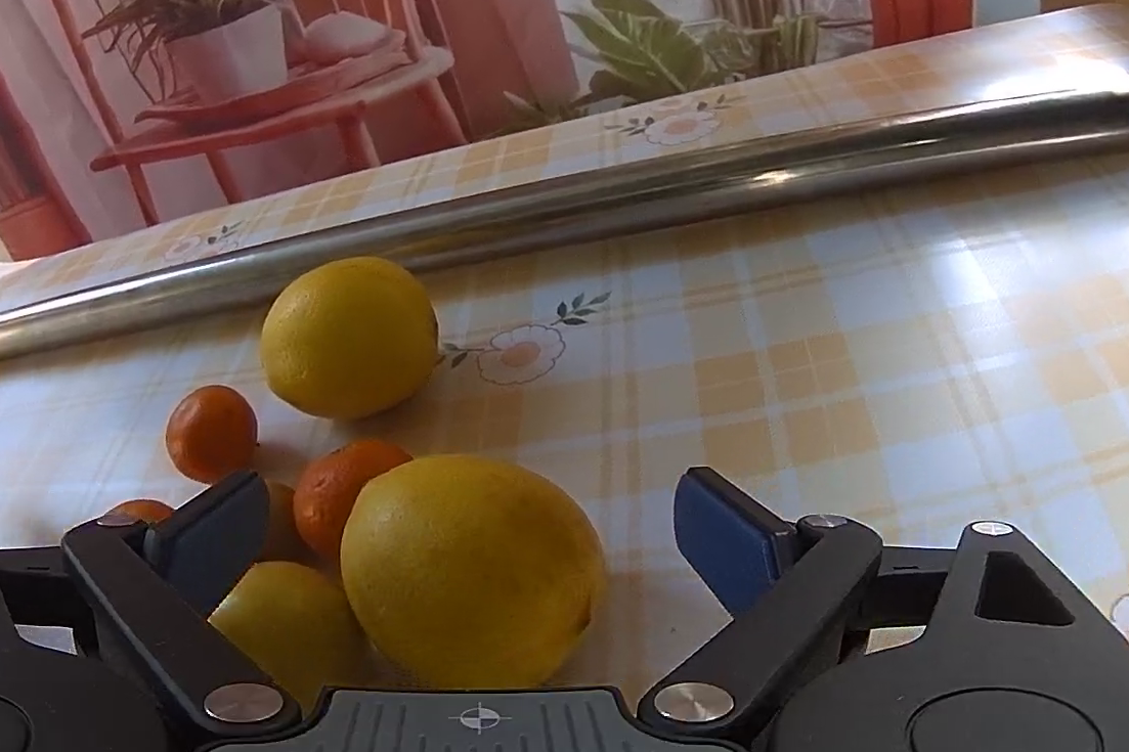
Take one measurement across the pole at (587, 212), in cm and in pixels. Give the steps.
True size ≈ 2.6 cm
Opposite edges: (580, 172), (592, 239)
Size in pixels = √((592 - 580)² + (239 - 172)²) = 68 px
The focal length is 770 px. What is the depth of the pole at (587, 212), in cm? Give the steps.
Depth = focal length × true size / size in pixels = 770 × 2.6 / 68 = 29.4 cm
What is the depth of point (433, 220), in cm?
30.7
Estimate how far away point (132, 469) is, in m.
0.28
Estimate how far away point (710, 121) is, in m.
0.35
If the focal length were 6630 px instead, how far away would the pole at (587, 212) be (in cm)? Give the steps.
Depth = focal length × true size / size in pixels = 6630 × 2.6 / 68 = 253.5 cm
